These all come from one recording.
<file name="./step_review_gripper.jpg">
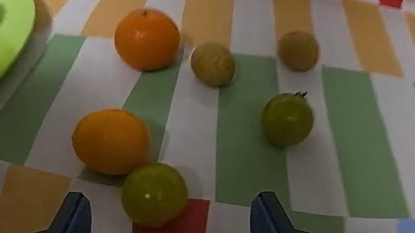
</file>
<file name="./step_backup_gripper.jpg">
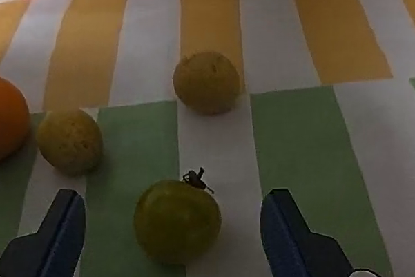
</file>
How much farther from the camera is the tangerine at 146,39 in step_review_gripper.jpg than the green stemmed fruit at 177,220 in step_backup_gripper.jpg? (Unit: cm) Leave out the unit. 9.0
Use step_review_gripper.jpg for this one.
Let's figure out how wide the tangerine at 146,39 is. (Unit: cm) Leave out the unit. 4.2
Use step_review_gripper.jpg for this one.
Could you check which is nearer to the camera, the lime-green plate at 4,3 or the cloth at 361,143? cloth
